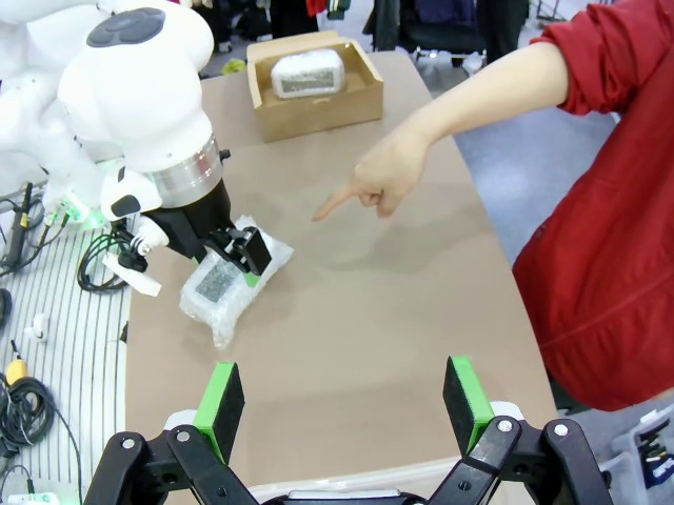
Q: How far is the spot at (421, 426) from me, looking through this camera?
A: about 44.2 cm
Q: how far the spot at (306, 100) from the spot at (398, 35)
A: about 178.6 cm
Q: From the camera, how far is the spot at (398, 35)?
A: about 202.3 cm
